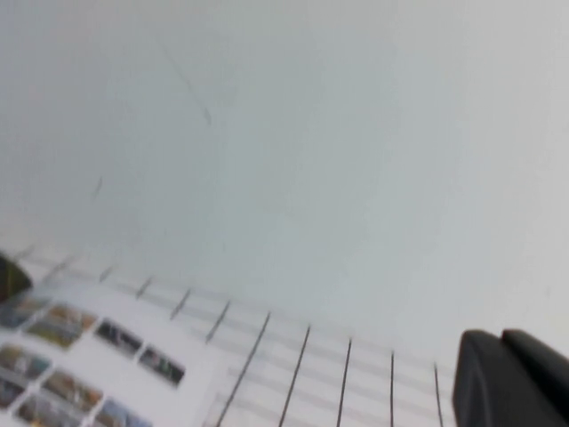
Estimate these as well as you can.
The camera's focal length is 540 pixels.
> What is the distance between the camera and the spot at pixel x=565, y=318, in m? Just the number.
0.551
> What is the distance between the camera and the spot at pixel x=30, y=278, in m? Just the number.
0.537
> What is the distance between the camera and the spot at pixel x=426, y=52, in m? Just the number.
0.474
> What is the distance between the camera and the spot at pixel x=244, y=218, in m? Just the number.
0.571
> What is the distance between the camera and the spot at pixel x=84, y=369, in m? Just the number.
0.418
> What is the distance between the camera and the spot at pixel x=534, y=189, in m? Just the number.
0.506
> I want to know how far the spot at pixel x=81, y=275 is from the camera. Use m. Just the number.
0.608
